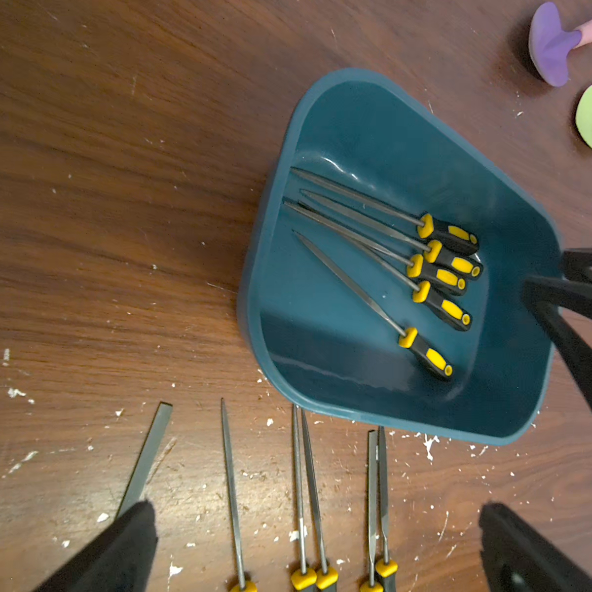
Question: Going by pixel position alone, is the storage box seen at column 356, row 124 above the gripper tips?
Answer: Yes.

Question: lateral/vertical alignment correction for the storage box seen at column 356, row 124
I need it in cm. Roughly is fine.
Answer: Correction is 3 centimeters to the right and 10 centimeters up.

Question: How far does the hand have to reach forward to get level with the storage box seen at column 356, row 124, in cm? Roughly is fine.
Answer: Close to 17 centimeters.

